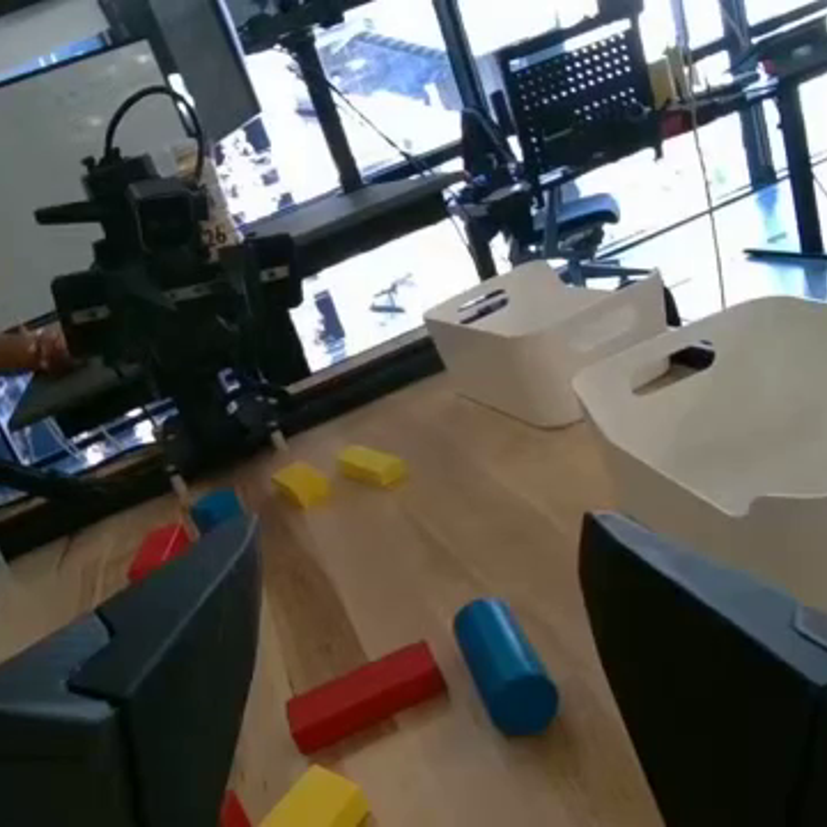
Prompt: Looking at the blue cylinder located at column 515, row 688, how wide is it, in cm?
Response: I'd estimate 2.8cm.

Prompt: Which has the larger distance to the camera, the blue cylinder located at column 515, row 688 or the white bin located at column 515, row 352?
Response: The white bin is further away.

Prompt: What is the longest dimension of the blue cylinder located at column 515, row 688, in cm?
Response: Approximately 6.5cm.

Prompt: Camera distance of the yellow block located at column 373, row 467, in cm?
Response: Maybe 59.3cm.

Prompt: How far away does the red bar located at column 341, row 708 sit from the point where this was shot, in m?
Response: It's about 0.351m away.

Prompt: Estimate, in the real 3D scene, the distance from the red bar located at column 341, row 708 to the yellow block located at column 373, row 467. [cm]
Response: Somewhere around 26.2cm.

